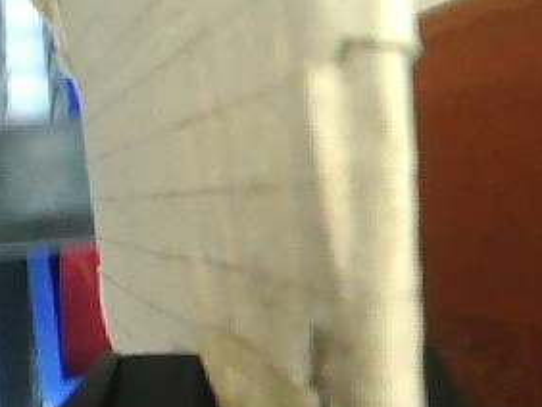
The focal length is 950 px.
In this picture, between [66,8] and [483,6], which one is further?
[66,8]

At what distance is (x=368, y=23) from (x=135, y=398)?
49 mm

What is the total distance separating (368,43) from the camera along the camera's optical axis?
0.070 meters

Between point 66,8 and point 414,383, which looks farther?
point 66,8

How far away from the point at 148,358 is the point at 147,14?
4.7 centimetres

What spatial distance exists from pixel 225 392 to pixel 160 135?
4.4 cm

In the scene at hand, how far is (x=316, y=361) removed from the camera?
7.7 cm

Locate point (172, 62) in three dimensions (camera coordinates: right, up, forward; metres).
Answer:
(-0.012, 0.017, 0.116)

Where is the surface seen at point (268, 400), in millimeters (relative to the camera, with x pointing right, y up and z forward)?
(0, -18, 88)

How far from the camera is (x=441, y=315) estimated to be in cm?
21.4

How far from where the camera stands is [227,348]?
102mm

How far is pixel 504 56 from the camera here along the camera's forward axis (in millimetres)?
160

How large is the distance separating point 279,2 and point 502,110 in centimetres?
9.7

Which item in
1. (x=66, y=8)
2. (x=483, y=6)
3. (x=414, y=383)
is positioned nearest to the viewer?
(x=414, y=383)

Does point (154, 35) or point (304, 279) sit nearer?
point (304, 279)

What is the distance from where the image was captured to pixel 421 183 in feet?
0.665

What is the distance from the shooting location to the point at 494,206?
0.179 metres

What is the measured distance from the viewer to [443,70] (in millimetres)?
184

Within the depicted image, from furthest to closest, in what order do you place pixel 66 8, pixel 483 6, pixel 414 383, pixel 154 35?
pixel 66 8, pixel 483 6, pixel 154 35, pixel 414 383

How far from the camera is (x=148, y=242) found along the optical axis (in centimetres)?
15.1

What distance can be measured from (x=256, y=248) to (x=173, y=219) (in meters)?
0.041

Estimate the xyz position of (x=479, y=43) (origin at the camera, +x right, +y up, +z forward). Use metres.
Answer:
(0.037, 0.028, 0.167)
